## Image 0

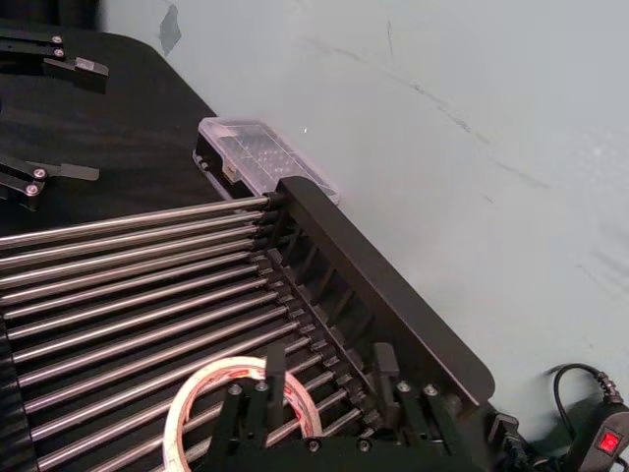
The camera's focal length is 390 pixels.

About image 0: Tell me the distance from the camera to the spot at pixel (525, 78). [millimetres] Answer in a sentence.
The camera is 267 millimeters from the spot at pixel (525, 78).

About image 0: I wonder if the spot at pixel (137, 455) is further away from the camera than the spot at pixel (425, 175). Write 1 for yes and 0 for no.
0

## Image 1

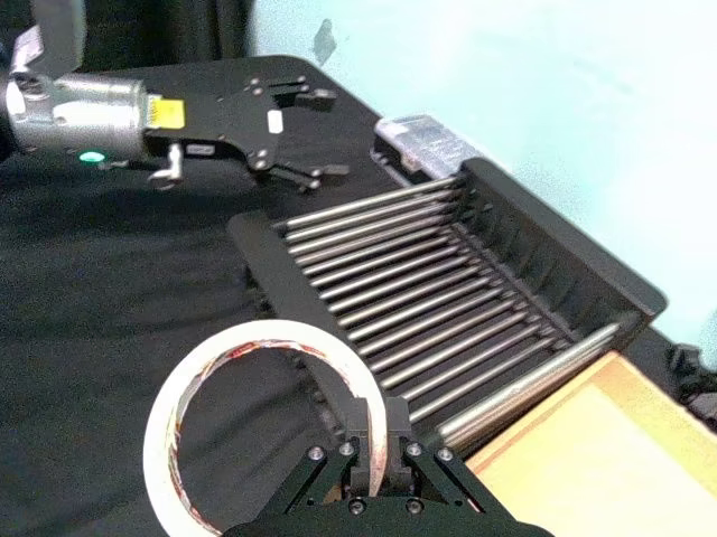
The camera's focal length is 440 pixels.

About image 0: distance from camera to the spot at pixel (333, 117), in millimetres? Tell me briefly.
404 millimeters from the camera.

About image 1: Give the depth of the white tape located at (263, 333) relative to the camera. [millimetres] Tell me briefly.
Estimated at 189 millimeters.

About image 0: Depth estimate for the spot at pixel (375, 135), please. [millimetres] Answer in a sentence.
It's roughly 369 millimeters from the lens.

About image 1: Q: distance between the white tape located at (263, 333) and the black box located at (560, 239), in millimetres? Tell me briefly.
276 millimeters or so.

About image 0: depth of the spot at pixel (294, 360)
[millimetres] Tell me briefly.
Maybe 288 millimeters.

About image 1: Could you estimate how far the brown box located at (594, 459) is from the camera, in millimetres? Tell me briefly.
About 322 millimeters from the camera.

